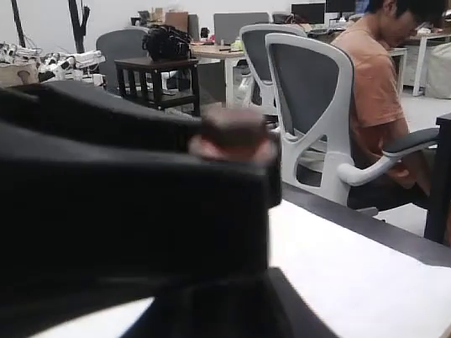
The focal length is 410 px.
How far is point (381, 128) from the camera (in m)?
1.434
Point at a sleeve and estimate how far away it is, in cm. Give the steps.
Location: (378, 107)
Endpoints: (369, 58), (381, 123)
Apparent size = sqrt((381 - 369)^2 + (123 - 58)^2) = 66 px
Physical size: about 21.3 cm
Depth = focal length * physical size / apparent size = 410 * 21.3 / 66 = 132.3 cm
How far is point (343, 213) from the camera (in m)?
0.715
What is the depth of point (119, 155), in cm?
8.1
